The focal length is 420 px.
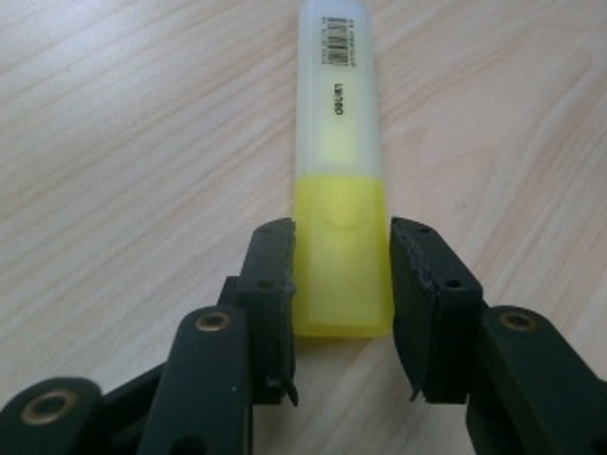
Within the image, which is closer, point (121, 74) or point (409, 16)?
point (121, 74)

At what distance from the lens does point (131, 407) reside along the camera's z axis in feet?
0.213

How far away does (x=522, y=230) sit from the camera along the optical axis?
130 millimetres

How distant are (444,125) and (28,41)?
0.146m

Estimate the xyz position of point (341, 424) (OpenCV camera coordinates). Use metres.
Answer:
(0.009, 0.047, 0.100)

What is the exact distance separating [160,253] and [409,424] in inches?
3.03

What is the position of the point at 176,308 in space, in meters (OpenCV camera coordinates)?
(-0.033, 0.021, 0.108)

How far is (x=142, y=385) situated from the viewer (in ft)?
0.217

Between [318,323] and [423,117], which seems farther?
[423,117]

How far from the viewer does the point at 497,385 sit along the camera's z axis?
6.4cm

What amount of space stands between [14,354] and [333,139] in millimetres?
95

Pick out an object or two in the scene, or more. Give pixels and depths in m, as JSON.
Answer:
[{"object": "highlighter", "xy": [339, 160], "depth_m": 0.105}]

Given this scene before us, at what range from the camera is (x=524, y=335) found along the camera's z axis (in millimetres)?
66

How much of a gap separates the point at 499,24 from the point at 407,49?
0.047 metres

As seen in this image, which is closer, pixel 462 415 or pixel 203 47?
pixel 462 415

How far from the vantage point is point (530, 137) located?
0.485 ft

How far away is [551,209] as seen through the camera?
0.443ft

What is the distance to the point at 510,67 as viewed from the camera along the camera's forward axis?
0.536ft
